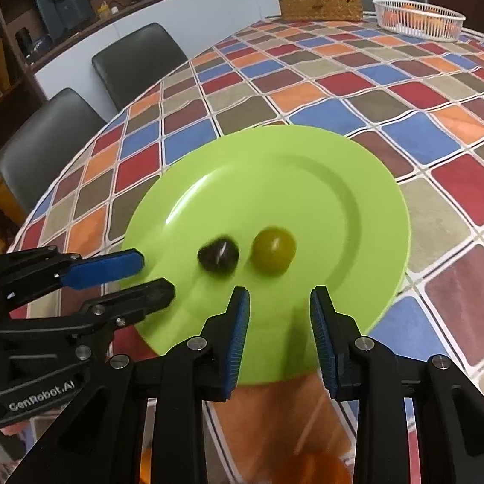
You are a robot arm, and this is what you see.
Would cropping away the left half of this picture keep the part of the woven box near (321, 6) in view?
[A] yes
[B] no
A
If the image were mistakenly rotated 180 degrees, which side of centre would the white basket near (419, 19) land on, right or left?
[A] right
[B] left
B
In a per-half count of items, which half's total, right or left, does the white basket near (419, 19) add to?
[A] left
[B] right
B
